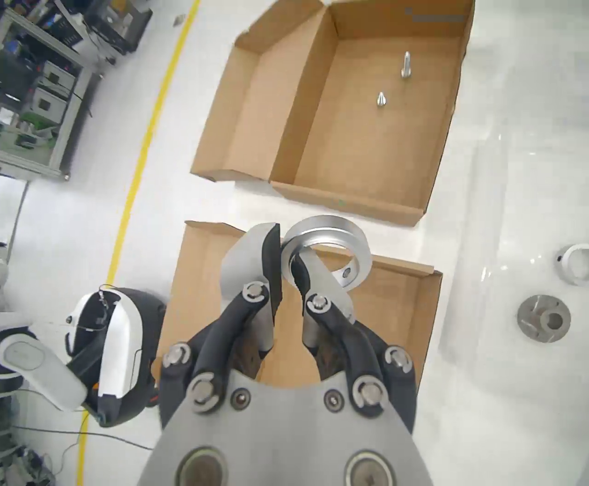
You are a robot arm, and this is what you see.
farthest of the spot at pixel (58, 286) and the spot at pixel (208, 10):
the spot at pixel (58, 286)
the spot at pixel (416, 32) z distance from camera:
33 cm
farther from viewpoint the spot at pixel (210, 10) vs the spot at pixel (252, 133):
the spot at pixel (210, 10)
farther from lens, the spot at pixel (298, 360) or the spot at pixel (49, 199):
the spot at pixel (49, 199)
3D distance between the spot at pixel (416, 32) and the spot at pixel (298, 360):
56 cm
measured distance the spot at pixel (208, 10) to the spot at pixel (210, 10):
2 cm
